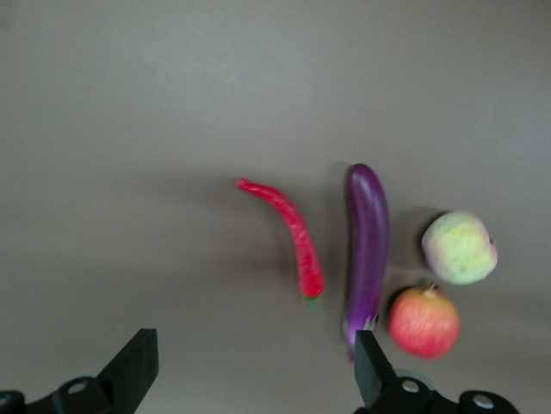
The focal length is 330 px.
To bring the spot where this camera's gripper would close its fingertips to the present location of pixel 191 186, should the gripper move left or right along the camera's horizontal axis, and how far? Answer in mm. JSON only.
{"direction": "left", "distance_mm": 84}

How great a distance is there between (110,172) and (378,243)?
0.30 meters

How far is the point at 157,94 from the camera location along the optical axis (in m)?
0.34

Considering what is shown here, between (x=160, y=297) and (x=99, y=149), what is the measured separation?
0.18 m

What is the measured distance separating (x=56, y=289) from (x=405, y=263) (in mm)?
411

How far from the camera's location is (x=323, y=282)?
0.40 meters

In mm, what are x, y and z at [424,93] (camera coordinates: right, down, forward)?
(160, -127, 361)

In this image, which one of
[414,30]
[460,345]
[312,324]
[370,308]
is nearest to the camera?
[414,30]

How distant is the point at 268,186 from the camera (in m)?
0.36

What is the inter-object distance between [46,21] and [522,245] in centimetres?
58.2

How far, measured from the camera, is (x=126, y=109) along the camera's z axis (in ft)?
1.11

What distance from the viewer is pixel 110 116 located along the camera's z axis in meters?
0.34

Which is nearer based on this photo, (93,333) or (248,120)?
(248,120)

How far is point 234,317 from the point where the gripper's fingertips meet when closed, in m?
0.25

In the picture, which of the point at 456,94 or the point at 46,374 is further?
the point at 46,374

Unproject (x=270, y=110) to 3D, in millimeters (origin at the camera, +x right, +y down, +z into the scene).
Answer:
(-8, -105, 352)

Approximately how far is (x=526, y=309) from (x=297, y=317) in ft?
1.02

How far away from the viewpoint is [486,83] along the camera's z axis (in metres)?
0.36

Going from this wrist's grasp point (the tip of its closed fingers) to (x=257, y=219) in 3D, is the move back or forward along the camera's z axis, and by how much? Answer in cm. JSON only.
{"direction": "forward", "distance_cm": 21.5}

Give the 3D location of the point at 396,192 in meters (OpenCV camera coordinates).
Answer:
(0.137, -0.021, 0.387)

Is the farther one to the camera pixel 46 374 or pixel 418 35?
pixel 46 374

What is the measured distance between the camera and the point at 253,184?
14.26 inches

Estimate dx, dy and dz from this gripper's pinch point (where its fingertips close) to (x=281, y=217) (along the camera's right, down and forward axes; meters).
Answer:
(0.015, -0.054, 0.217)

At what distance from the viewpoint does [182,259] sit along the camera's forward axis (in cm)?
38.2

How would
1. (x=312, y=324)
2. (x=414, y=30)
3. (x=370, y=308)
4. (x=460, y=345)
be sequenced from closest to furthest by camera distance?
(x=414, y=30), (x=370, y=308), (x=312, y=324), (x=460, y=345)

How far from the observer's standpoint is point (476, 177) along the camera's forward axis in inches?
15.35

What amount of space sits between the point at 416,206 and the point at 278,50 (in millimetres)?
233
